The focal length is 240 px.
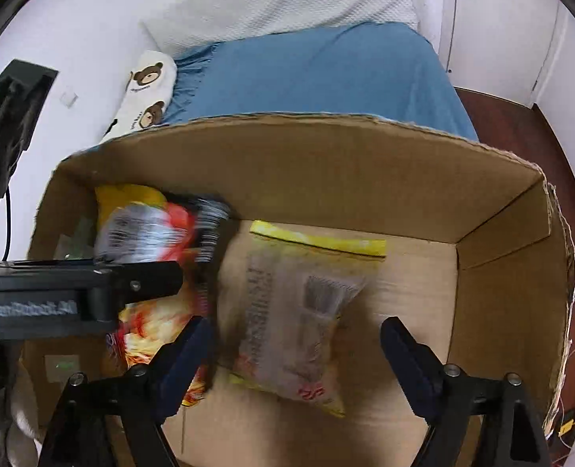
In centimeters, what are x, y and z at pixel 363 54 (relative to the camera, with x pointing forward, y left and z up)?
(79.8, -31.3, 77.7)

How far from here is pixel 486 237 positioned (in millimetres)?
117

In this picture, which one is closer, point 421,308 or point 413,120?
point 421,308

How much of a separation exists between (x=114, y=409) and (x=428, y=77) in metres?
1.089

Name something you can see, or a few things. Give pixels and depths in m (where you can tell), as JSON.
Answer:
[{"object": "blue sheet", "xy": [316, 71], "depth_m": 0.803}, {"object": "clear snack bag", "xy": [296, 321]}]

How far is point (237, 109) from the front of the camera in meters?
0.816

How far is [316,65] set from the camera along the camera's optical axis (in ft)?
2.691

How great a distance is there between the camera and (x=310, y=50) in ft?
2.893

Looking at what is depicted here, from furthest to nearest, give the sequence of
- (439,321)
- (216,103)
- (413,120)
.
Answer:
(216,103) > (413,120) > (439,321)

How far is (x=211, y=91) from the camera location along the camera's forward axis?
92.2 centimetres

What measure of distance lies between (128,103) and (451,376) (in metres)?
1.451

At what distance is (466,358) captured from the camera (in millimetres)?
111

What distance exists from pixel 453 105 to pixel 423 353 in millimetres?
923

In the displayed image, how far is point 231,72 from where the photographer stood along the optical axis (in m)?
0.947

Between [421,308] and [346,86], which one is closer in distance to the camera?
[421,308]

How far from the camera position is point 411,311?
0.491 ft

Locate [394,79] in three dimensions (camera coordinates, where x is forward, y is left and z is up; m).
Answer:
(0.701, -0.383, 0.575)

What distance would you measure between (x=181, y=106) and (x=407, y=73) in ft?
3.182
